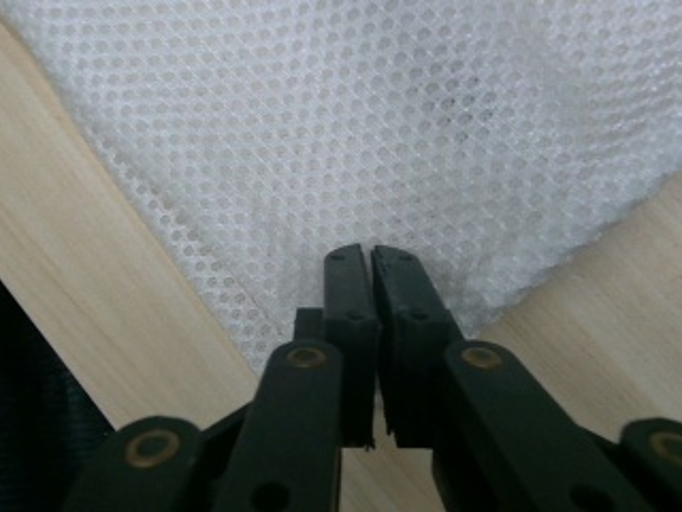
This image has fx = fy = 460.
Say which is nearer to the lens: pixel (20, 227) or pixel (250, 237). Pixel (250, 237).
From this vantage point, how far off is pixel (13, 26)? 12.4 cm.
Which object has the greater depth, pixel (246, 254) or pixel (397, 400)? Pixel (246, 254).
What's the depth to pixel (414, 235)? 9.6 cm.
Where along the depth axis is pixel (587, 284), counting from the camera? 10.8 cm.
